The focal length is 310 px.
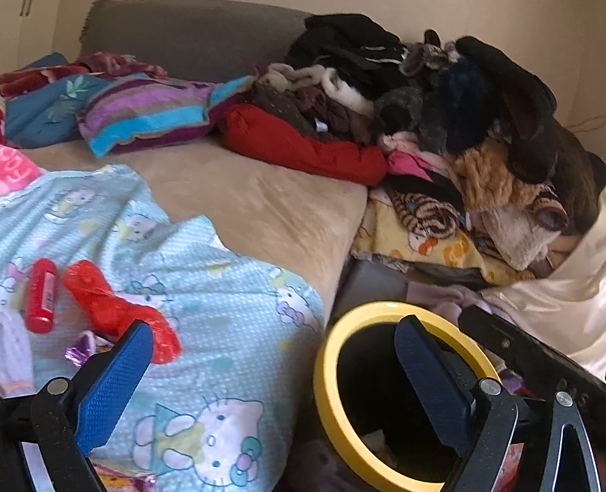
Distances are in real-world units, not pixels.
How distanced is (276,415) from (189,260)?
0.221 metres

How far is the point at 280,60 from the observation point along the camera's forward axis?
130.0 cm

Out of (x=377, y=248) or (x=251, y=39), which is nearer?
(x=377, y=248)

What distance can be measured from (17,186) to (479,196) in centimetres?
110.6

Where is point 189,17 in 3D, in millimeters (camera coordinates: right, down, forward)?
(-598, -1292, 1275)

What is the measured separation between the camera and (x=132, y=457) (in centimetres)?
17.0

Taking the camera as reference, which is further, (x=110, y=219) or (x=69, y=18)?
(x=69, y=18)

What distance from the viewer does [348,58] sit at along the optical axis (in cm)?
89.0

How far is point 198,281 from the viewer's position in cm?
35.6

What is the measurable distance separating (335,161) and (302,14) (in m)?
1.072

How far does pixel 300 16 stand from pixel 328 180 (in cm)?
108.8

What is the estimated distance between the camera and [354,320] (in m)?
0.362

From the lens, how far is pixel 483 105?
0.738 m

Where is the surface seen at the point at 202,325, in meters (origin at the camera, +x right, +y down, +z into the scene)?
(-0.108, 0.087, 0.312)

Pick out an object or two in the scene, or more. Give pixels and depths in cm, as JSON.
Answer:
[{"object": "crumpled red plastic wrapper", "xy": [117, 307], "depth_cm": 23.5}, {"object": "light blue cat-print blanket", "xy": [182, 273], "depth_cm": 35.0}, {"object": "small red bottle", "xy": [42, 295], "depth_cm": 23.2}]

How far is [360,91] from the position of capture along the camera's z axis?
2.994 feet

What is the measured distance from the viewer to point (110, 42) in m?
1.355

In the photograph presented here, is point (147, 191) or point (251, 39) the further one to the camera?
point (251, 39)
